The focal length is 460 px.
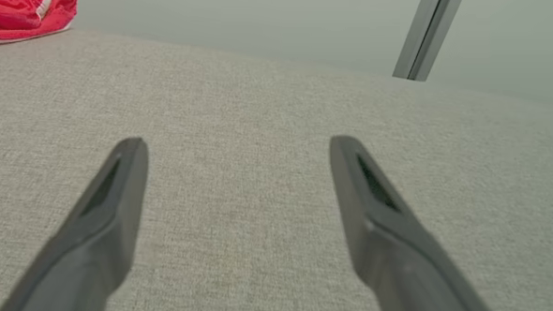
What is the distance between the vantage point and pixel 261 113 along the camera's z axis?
35.5 cm

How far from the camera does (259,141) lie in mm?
322

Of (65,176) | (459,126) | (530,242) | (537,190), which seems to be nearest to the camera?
(65,176)

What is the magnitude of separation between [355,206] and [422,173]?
0.25 meters

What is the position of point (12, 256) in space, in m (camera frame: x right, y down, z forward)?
(-0.123, 0.047, 0.213)

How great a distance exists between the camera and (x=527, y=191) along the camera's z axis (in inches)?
13.21

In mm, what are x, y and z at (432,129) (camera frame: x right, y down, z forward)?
(129, -22, 389)

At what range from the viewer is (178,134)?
310mm

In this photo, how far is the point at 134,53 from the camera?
1.380 feet

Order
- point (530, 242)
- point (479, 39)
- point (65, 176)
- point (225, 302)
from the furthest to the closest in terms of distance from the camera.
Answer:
1. point (479, 39)
2. point (530, 242)
3. point (65, 176)
4. point (225, 302)

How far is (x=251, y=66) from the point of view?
1.477ft

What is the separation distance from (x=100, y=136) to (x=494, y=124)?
0.34 meters

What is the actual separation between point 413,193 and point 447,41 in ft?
1.87

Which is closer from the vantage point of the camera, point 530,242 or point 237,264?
point 237,264

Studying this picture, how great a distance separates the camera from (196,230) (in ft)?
0.80

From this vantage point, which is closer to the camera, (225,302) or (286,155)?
(225,302)

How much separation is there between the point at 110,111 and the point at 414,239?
0.28m

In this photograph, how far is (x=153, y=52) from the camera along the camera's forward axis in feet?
1.43

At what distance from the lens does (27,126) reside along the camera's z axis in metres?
0.29

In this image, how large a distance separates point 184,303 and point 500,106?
0.39 meters

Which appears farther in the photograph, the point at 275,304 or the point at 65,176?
the point at 65,176

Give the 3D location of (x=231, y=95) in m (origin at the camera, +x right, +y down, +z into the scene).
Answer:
(-0.037, -0.049, 0.373)
